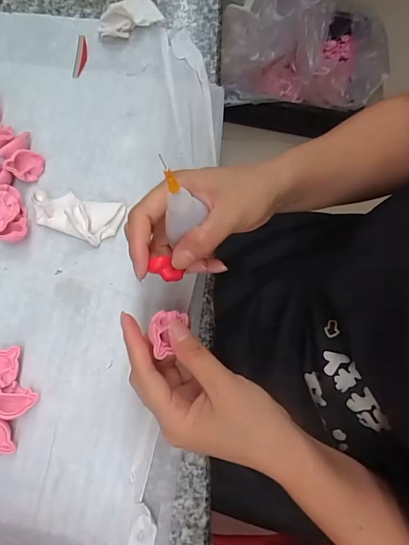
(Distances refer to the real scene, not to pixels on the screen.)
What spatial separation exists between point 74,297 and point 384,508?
0.259 m

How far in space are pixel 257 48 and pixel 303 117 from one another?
0.256m

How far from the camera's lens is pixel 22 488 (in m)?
0.259

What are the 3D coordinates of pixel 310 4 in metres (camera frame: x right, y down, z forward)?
(0.343, -0.899, 1.262)

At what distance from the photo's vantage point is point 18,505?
256 millimetres

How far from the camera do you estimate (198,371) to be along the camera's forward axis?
0.737 ft

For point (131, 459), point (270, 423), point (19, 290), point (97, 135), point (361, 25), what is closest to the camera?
point (270, 423)

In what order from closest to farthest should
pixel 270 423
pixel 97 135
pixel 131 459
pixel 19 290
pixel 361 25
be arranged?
pixel 270 423 < pixel 131 459 < pixel 19 290 < pixel 97 135 < pixel 361 25

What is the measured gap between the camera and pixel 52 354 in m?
0.285

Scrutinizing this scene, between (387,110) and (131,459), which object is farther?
(387,110)

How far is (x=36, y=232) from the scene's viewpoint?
31.5cm

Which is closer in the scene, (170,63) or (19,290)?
(19,290)

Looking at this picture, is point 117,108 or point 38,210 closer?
point 38,210

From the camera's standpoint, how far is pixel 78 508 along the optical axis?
259 mm

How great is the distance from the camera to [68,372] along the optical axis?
28.3 centimetres

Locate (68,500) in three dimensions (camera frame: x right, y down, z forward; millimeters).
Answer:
(-100, 165, 259)

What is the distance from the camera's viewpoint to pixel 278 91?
124.5 centimetres

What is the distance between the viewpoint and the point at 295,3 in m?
1.181

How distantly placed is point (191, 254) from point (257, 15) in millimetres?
1291

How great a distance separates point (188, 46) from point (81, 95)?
128 millimetres

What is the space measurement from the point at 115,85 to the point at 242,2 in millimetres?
1176

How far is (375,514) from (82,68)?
45.1 centimetres

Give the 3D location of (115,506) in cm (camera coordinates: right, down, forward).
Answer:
(-6.6, 16.8, 26.1)
